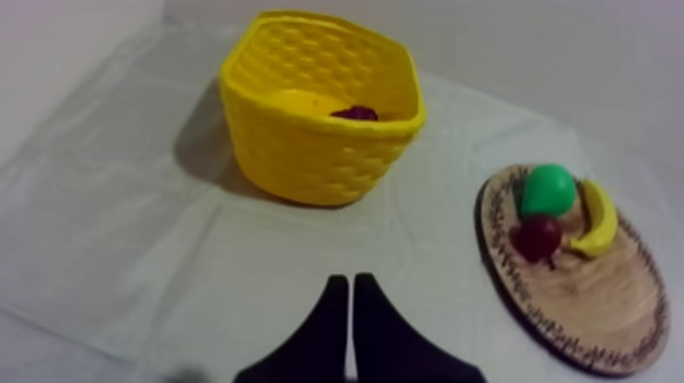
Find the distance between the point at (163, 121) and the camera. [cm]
Estimated at 44.1 cm.

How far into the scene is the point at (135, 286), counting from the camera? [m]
About 0.289 m from the camera.

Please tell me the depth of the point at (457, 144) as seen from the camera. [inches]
Depth: 21.1 in.

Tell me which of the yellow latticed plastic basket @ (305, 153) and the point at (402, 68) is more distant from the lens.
The more distant is the point at (402, 68).

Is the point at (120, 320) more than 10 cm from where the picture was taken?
Yes.

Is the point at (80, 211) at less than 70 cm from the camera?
Yes.

